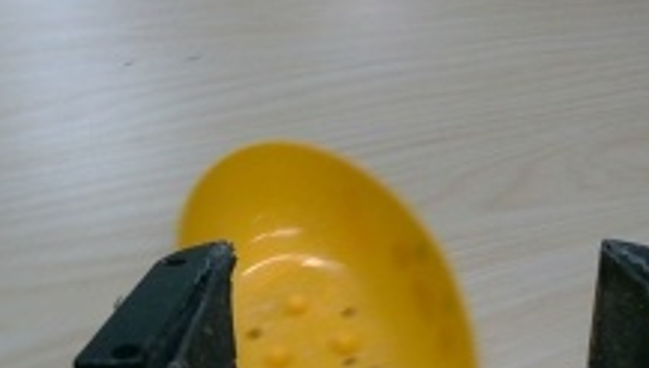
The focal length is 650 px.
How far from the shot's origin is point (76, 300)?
0.23 meters

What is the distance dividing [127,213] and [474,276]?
0.14m

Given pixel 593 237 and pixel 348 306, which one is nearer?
pixel 348 306

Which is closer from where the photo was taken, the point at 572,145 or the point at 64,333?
the point at 64,333

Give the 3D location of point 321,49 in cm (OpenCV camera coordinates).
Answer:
(-0.1, -7.6, 37.8)

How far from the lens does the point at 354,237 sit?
0.21 m

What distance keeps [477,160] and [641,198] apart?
0.270ft

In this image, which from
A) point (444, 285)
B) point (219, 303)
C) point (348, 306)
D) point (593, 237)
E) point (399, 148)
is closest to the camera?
point (219, 303)

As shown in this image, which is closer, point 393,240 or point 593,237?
point 393,240

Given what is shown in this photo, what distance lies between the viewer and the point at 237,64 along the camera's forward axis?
0.36m

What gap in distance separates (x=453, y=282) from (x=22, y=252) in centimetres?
15.9

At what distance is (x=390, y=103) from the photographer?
13.51 inches

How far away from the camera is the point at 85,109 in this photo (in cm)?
31.1

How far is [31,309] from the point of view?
0.733 ft

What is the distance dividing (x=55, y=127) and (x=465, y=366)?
0.710 feet

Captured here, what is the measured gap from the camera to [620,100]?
0.38 meters

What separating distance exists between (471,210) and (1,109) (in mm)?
216

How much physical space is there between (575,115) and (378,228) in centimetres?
20.0

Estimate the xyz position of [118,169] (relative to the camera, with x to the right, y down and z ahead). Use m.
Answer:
(-0.087, -0.006, 0.282)

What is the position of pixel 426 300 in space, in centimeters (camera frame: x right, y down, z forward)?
(3.1, 3.5, 19.2)

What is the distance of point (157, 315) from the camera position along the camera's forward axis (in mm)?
77

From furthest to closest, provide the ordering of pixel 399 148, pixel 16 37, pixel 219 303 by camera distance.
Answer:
pixel 16 37, pixel 399 148, pixel 219 303

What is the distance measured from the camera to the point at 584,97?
14.71 inches
